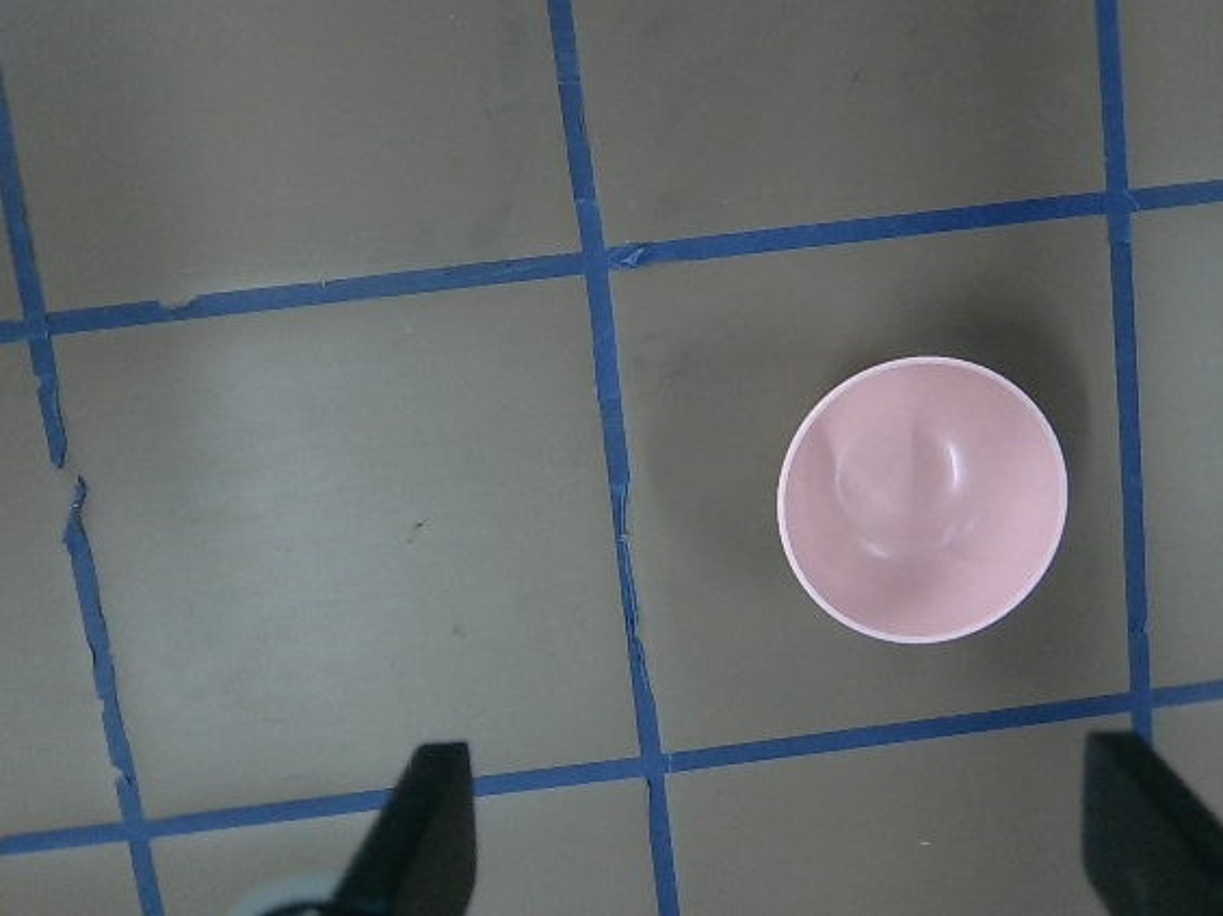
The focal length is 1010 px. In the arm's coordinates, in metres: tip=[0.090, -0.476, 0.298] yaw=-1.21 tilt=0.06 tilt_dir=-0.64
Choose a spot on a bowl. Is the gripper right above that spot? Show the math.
Bowl: pixel (921, 477)
Where the gripper would land: (694, 482)
Error right in the picture ≈ 0.103 m
Error up in the picture ≈ -0.001 m
Picture right, in the arm's axes = (cos(yaw), sin(yaw)) = (cos(-1.21), sin(-1.21)) = (0.353, -0.936)
Picture up, in the arm's axes = (-sin(yaw), cos(yaw)) = (0.936, 0.353)
Move = error right * picture right + error up * picture up = 0.103 * (0.353, -0.936) + (-0.001) * (0.936, 0.353) = (0.035, -0.097) m
Target = tip + move = (0.090, -0.476) + (0.035, -0.097) = (0.125, -0.573) m
Distance to move = sqrt(0.035^2 + (-0.097)^2) = 0.103 m
Lined up (within 0.02 m)? 0.103 >= 0.02, so no
